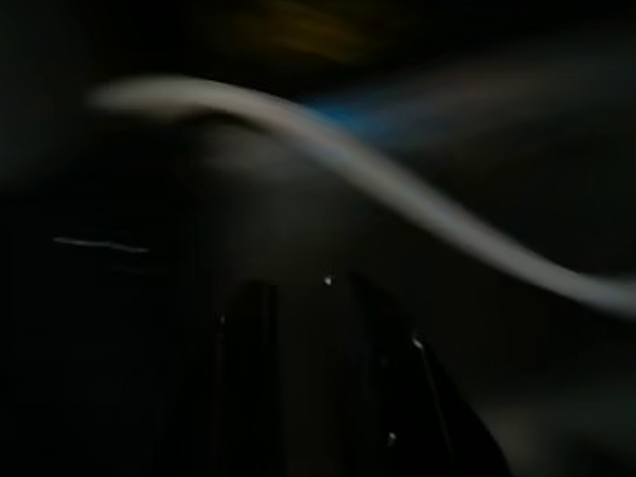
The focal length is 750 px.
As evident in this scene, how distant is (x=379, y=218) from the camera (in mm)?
312

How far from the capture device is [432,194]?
1.038 feet

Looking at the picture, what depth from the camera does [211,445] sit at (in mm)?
74

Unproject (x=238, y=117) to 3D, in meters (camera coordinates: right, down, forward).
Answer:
(-0.033, -0.050, 0.304)

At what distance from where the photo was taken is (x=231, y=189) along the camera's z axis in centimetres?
29.2

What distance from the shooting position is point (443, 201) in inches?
12.53

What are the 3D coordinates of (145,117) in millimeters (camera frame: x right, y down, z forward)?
(-73, -51, 305)

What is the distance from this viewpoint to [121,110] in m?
0.301

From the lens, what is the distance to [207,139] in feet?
0.998

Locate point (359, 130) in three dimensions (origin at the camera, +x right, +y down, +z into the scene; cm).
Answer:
(1.7, -4.6, 31.2)

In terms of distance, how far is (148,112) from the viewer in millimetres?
306

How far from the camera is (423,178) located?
1.037 feet
